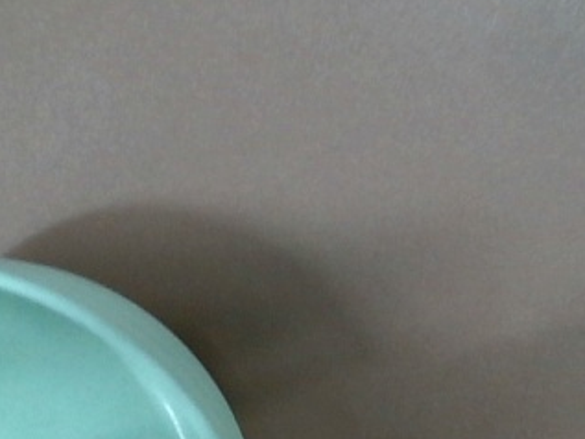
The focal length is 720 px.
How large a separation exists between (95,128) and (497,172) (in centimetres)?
10.5

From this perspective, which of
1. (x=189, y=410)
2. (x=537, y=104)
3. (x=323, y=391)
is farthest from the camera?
(x=323, y=391)

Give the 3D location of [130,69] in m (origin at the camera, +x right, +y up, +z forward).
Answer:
(-0.042, 0.039, 0.188)

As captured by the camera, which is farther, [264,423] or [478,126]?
[264,423]

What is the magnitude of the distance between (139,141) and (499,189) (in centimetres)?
9.4

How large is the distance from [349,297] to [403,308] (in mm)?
14

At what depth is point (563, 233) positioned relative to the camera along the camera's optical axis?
180 millimetres

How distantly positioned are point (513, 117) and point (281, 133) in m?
0.06

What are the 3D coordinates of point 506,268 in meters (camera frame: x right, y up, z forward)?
(0.055, -0.013, 0.183)

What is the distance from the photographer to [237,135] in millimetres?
187

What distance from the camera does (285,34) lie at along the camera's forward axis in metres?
0.18

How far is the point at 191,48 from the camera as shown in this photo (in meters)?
0.18

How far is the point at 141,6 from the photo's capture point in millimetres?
185

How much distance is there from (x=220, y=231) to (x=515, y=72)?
85mm

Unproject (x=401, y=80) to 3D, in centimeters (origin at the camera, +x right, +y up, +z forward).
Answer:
(2.7, 3.4, 17.9)

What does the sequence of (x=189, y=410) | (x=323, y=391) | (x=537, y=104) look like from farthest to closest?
(x=323, y=391), (x=537, y=104), (x=189, y=410)

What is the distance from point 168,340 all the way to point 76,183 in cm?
5.5

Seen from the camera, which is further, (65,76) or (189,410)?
(65,76)

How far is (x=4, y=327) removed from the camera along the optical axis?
0.601 feet

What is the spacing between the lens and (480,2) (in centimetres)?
17.3

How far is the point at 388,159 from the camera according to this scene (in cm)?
18.3

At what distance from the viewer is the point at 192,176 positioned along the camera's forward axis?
0.19 meters

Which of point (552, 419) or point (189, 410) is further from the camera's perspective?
point (552, 419)
